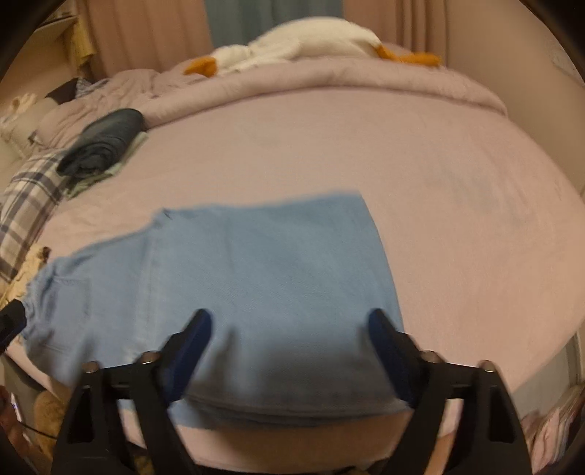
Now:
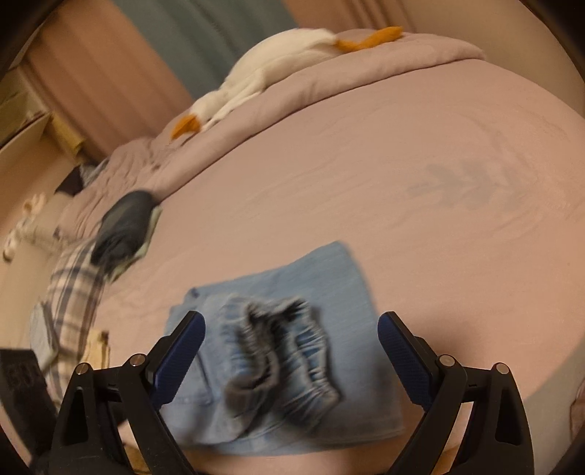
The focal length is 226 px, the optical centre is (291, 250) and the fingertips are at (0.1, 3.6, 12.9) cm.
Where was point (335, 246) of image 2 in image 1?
[354, 194]
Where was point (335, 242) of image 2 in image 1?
[355, 191]
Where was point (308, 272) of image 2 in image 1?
[323, 213]
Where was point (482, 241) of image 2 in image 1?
[484, 243]
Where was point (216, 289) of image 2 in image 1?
[191, 215]
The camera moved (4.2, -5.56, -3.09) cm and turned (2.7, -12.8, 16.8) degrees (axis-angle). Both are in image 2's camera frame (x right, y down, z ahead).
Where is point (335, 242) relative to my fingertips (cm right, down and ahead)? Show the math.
Match in image 1: (355, 191)
Lens distortion: small
Corrected for the turn = (355, 191) rotated by (-2.7, 12.8, -16.8) degrees = (392, 173)
Disparity in y = 173 − 242 = -69 px
Pixels from centre = 173 − 250 = -77 px
Depth = (focal length × move down − pixels from centre × move ahead) ÷ disparity = (226 × (-5.56) − (-77) × (-3.09)) ÷ (-69) = (-1256.56 − 237.93) ÷ (-69) = -1494.49 ÷ (-69) = 21.7 cm
Right of the camera = (x − centre x) × depth ÷ focal length = (335 − 291) × 21.7 ÷ 226 = 4.2 cm
Down from the camera = (y − centre y) × depth ÷ focal length = (242 − 250) × 21.7 ÷ 226 = -0.8 cm
From the fingertips = (right, down, depth) − fingertips = (4.2, -0.8, 21.7) − (0.1, 3.6, 12.9) = (4.1, -4.4, 8.8) cm
Between the fingers? no
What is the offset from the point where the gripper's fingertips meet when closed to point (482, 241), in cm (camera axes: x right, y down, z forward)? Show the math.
Match in image 1: (484, 243)
Lens distortion: too large to triangulate
Depth ≈ 15.5 cm
Right of the camera ≈ 17.8 cm
Down from the camera ≈ -0.8 cm
From the fingertips = (right, down, depth) − fingertips = (17.8, -0.8, 15.5) − (0.1, 3.6, 12.9) = (17.7, -4.4, 2.6) cm
Between the fingers? no
